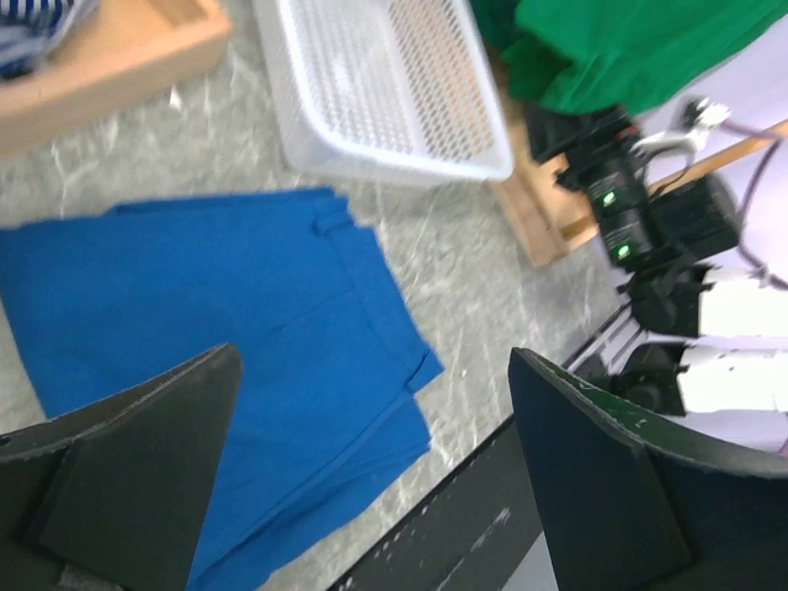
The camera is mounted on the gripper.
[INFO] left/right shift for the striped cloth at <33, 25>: 24 centimetres to the left
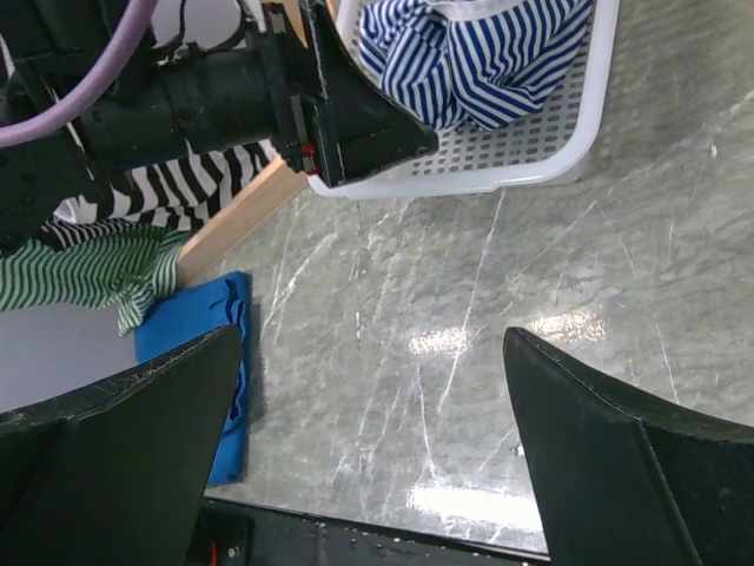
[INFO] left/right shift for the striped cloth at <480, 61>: 8 centimetres to the right
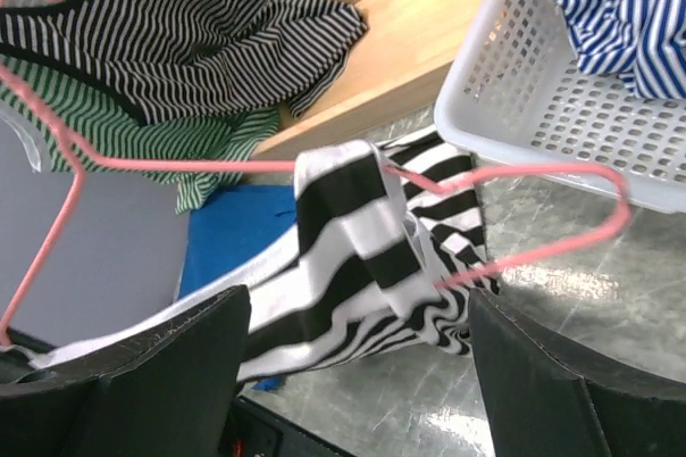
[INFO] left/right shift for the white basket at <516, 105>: 14 centimetres to the right
